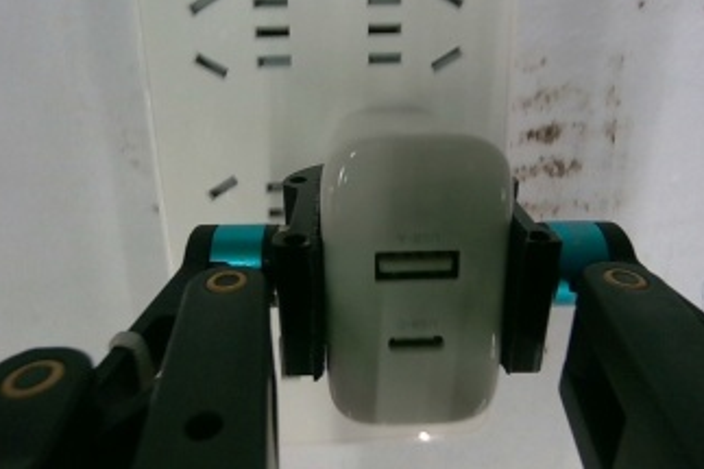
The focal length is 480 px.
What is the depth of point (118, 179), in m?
0.141
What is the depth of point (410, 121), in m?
0.109
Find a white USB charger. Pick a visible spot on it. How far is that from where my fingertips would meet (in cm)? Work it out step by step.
Where the fingertips would meet: at (387, 234), depth ≈ 11.2 cm
White USB charger: at (417, 273), depth ≈ 8.3 cm
Forward = object depth - fingertip depth = 8.3 - 11.2 = -2.9 cm
Right of the fingertips ≈ 0.3 cm
Down from the fingertips ≈ 0.5 cm
Straight-line distance = √(forward² + right² + down²) = √((-2.9)² + 0.3² + 0.5²) = 3.0 cm
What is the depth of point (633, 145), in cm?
14.6
